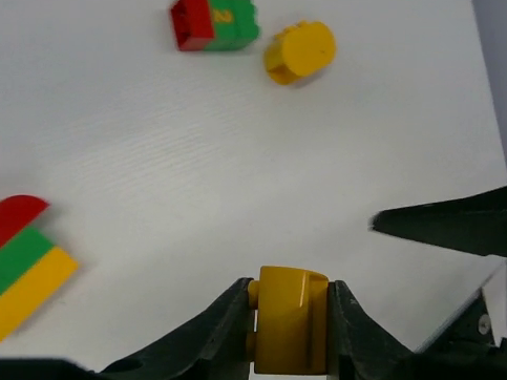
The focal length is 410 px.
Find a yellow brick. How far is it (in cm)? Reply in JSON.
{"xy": [2, 317], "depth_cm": 23.6}
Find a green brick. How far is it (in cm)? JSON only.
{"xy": [224, 20], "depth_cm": 30.5}
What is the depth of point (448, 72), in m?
0.52
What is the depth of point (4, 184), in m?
0.26
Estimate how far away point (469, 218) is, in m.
0.17
